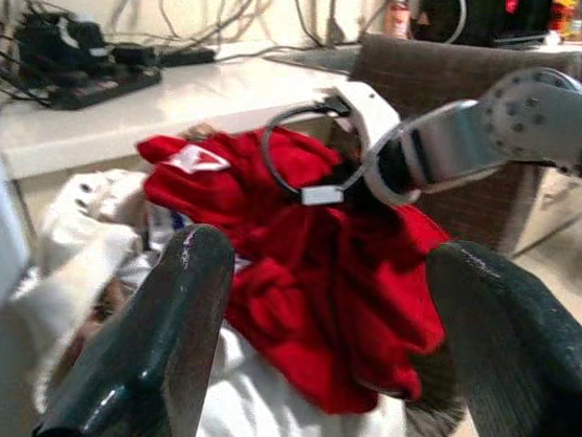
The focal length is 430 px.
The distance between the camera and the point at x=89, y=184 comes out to 392 millimeters.
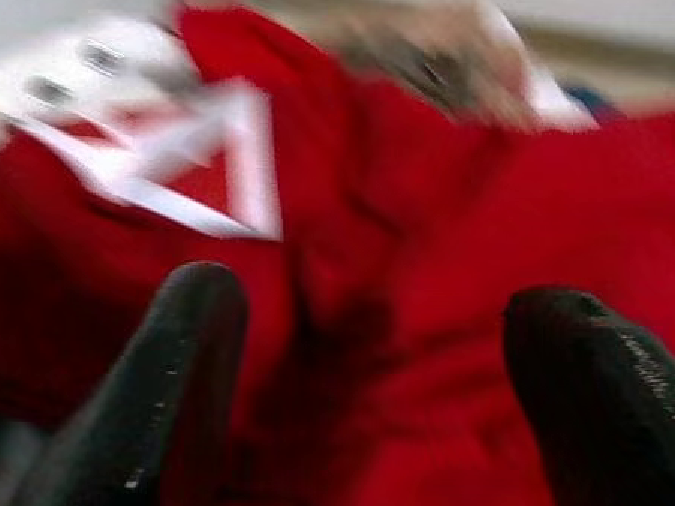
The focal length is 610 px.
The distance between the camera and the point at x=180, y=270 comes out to 93 millimeters.
